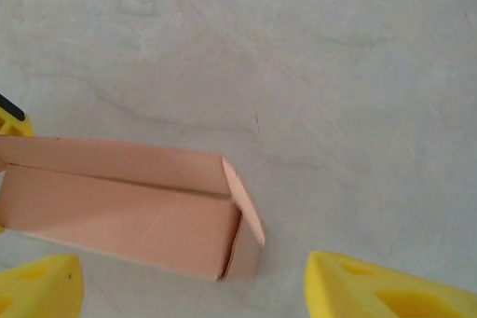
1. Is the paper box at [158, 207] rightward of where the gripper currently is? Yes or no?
No
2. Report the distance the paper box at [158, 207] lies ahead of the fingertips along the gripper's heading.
0.087 meters
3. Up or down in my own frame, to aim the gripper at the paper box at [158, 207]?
Down
